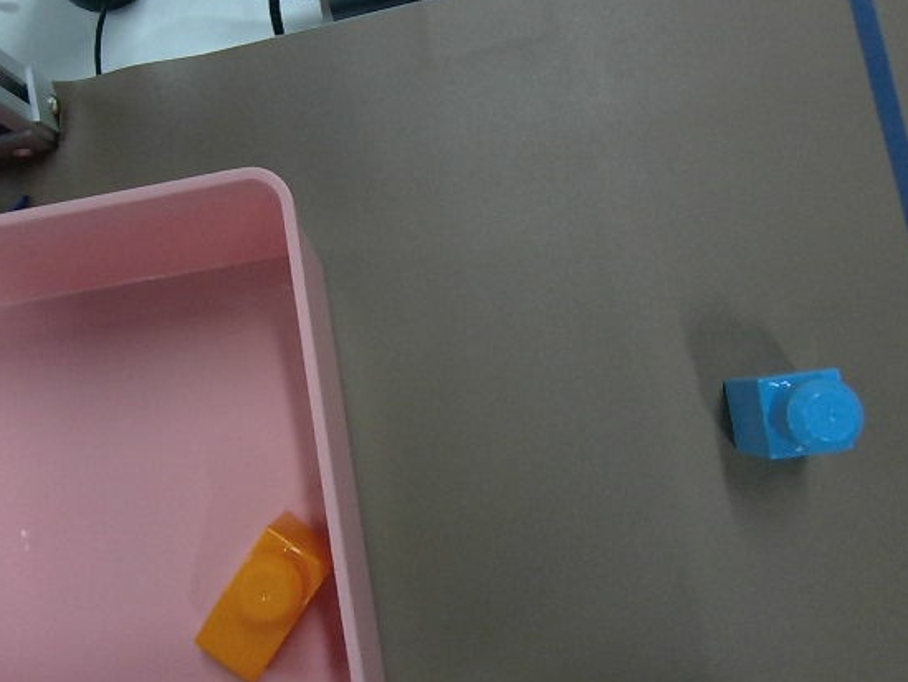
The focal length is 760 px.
Do you know how wide the small blue brick is? Report lengths in centimeters.
3

how long the small blue brick is? Report lengths in centimeters.
5

How far is the small blue brick from me, looking through this camera? Report lengths in centimeters.
28

